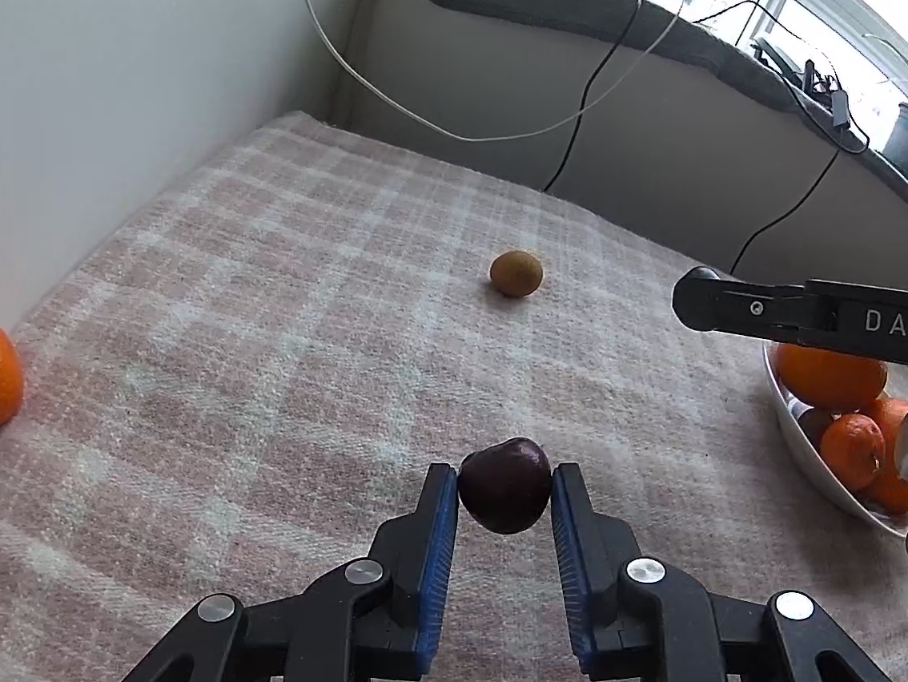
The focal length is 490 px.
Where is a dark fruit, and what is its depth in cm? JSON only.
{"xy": [503, 486], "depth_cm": 11.1}
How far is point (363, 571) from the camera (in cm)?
7.6
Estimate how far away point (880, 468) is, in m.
0.20
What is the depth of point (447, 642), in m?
0.12
